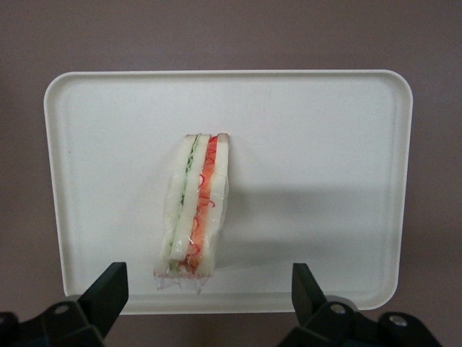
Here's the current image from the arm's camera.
Edge to edge, the cream tray spans 27.0 centimeters.
Width-wise, the sandwich comes in at 5.5 centimeters.
The span of the cream tray along its longest direction is 38.2 centimeters.
In terms of distance to the camera, between the cream tray and the sandwich the larger belongs to the cream tray.
